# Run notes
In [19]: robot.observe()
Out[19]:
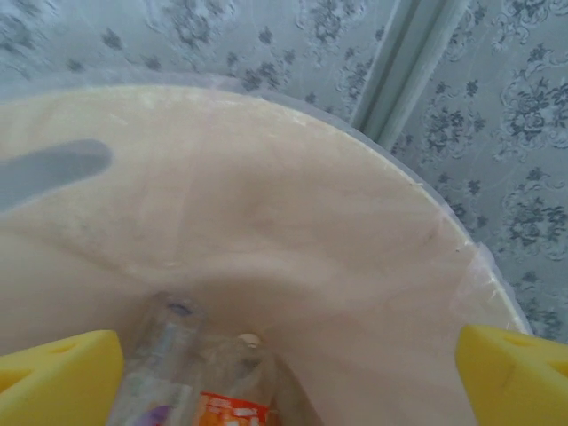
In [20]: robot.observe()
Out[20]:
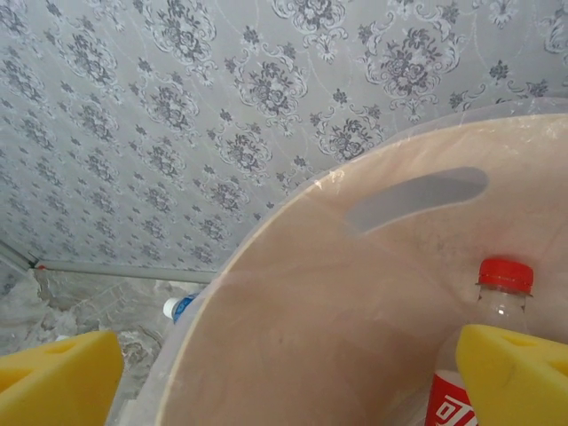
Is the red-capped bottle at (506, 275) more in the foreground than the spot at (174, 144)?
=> yes
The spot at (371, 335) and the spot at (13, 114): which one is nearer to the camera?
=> the spot at (371, 335)
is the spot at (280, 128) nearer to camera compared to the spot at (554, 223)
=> no
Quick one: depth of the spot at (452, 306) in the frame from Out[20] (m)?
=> Estimated at 0.272 m.
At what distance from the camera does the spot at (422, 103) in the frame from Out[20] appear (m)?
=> 0.276 m from the camera.
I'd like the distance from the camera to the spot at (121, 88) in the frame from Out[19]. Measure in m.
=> Looks like 0.170 m.
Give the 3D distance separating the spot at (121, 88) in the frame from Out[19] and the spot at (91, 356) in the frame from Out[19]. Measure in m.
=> About 0.135 m, straight-line.
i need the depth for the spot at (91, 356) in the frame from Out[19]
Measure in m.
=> Approximately 0.082 m.
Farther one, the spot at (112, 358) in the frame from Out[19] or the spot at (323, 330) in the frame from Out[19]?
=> the spot at (323, 330) in the frame from Out[19]
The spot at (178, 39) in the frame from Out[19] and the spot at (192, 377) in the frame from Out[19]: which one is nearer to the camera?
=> The spot at (178, 39) in the frame from Out[19] sits closer.
